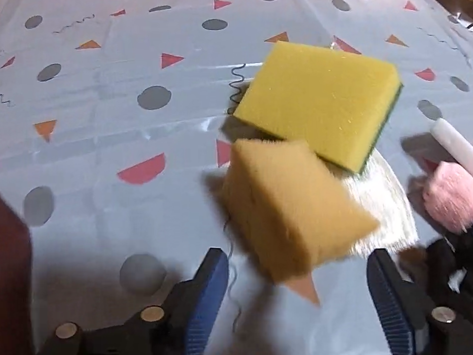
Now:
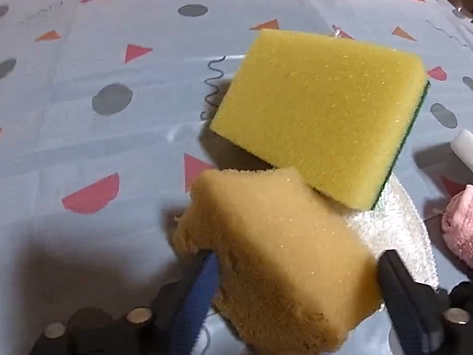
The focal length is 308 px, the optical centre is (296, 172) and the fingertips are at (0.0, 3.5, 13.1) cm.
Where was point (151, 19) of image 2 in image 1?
[179, 32]
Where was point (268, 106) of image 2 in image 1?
[281, 100]
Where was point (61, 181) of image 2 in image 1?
[115, 160]
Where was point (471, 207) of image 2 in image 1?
[445, 178]
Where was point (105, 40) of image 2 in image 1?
[141, 50]
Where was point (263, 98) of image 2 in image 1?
[277, 95]
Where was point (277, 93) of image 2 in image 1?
[288, 91]
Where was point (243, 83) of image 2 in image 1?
[260, 85]
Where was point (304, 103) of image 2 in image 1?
[309, 97]
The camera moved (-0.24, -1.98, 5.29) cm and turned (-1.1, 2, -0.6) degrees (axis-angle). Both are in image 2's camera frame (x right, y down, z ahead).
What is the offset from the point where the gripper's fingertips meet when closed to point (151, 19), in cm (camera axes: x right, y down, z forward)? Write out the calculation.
Match in image 1: (179, 32)
Lens distortion: too large to triangulate
Depth by eye ≈ 24.3 cm
Right of the camera ≈ -13.8 cm
Down from the camera ≈ -14.6 cm
Offset = (right, down, depth) - fingertips = (-13.8, -14.6, 24.3) - (0.0, 3.5, 13.1) = (-13.8, -18.1, 11.2) cm
Between the fingers? no
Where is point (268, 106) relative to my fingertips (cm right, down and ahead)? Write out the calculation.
Match in image 1: (281, 100)
Lens distortion: small
Without the rotation = (281, 100) rotated by (1.1, -2, 0.6) degrees = (271, 93)
Shift in y = 93 - 106 = -13 px
Pixels from centre = 93 - 172 = -79 px
Depth = (focal length · move down - pixels from centre · move ahead) / shift = (308 · (-1.98) - (-79) · 5.29) / (-13) = (-609.84 - (-417.91)) / (-13) = -191.93 / (-13) = 14.8 cm
Right of the camera = (x - centre x) · depth / focal length = (268 - 296) · 14.8 / 308 = -1.3 cm
Down from the camera = (y - centre y) · depth / focal length = (106 - 172) · 14.8 / 308 = -3.2 cm
Offset = (right, down, depth) - fingertips = (-1.3, -3.2, 14.8) - (0.0, 3.5, 13.1) = (-1.3, -6.7, 1.7) cm
Between the fingers? no
